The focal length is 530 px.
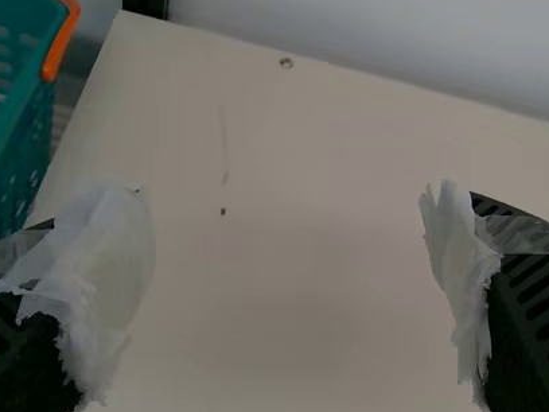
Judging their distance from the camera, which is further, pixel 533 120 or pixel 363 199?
pixel 533 120

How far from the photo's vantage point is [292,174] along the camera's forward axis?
45.7 centimetres

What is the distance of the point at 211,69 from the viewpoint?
511 mm

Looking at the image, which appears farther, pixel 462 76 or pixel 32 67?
pixel 462 76

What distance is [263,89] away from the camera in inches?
20.12

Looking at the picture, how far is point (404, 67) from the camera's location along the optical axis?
60.9cm

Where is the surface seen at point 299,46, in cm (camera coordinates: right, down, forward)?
(3.0, -18.3, 60.1)

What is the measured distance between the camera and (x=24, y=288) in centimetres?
9.8

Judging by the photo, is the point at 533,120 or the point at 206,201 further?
the point at 533,120

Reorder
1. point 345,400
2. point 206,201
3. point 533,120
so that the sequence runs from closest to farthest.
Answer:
point 345,400
point 206,201
point 533,120

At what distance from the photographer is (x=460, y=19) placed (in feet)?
1.824

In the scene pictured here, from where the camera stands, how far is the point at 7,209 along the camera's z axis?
0.349m

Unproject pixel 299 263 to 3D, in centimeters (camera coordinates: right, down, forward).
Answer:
(2.0, 4.4, 40.5)

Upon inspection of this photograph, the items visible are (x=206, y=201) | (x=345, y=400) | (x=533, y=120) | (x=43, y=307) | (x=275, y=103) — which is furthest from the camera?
(x=533, y=120)

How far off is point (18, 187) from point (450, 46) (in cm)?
46.2

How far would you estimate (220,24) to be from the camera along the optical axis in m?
0.591

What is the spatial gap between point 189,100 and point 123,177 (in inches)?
4.13

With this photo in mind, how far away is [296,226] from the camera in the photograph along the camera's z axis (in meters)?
0.424

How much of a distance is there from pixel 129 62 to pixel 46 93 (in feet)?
0.375

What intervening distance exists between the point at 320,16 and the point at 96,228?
515 mm

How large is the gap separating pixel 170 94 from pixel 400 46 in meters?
0.274

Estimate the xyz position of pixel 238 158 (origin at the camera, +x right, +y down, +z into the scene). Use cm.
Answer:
(-2.9, -4.1, 45.3)

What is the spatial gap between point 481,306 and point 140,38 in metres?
0.484
